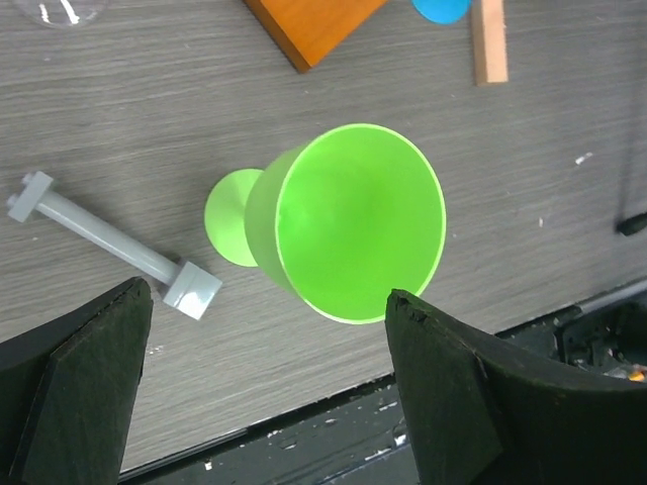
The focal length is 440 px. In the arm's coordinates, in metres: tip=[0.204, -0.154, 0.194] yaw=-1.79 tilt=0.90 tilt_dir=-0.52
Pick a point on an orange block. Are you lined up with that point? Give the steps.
Orange block: at (306, 24)
Going straight down, the gripper lands at: (192, 264)
Error right in the image ~ 0.085 m
Error up in the image ~ 0.176 m
Image right, in the arm's axes = (cos(yaw), sin(yaw)) = (cos(-1.79), sin(-1.79)) = (-0.217, -0.976)
Image up, in the arm's axes = (-sin(yaw), cos(yaw)) = (0.976, -0.217)
Move = error right * image right + error up * image up = 0.085 * (-0.217, -0.976) + 0.176 * (0.976, -0.217) = (0.153, -0.121) m
Target = tip + move = (0.204, -0.154) + (0.153, -0.121) = (0.357, -0.275) m
Distance to move = sqrt(0.153**2 + (-0.121)**2) = 0.195 m
Lined up (within 0.02 m)? 0.195 >= 0.02, so no
